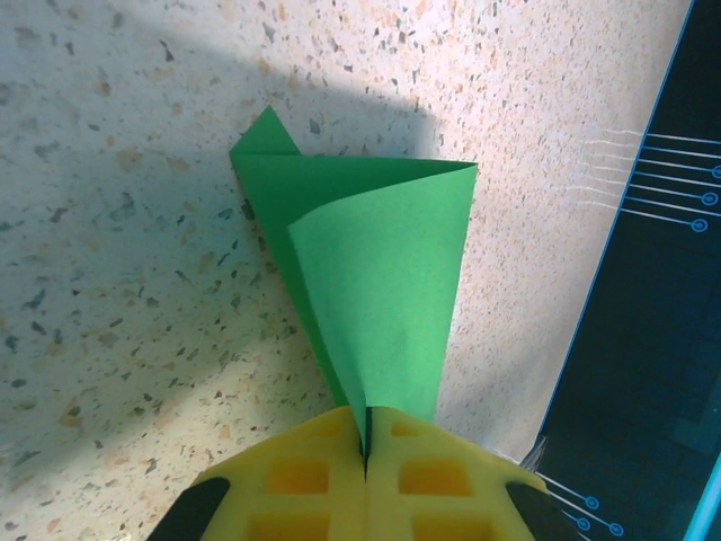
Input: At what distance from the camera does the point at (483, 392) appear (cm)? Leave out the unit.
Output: 30.8
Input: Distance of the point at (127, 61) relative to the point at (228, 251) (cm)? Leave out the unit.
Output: 4.1
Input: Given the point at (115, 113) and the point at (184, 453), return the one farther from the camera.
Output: point at (184, 453)
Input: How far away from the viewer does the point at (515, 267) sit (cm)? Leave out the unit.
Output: 27.6
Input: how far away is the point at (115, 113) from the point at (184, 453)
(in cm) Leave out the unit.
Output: 7.7
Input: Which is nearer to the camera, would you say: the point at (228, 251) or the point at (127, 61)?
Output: point at (127, 61)
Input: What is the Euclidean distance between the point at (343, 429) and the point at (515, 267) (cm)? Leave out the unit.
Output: 22.4
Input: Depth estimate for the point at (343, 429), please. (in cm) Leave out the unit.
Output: 7.8
